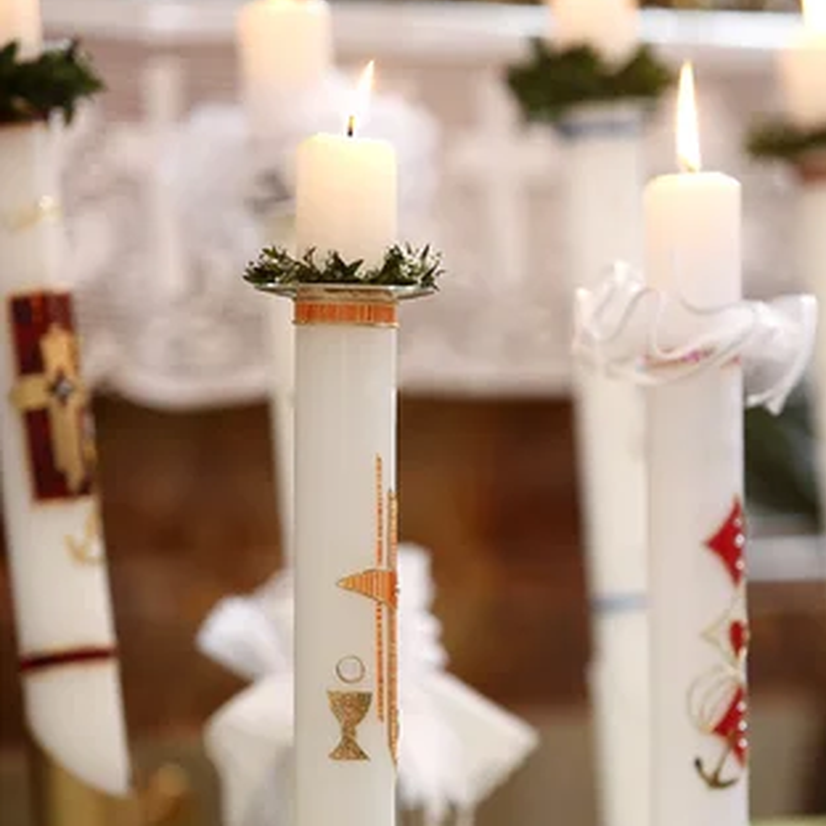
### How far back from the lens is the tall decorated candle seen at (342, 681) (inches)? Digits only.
75.8

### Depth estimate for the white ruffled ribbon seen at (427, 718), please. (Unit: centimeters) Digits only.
232.7

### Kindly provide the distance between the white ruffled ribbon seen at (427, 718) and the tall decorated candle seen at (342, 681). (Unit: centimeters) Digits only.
40.5

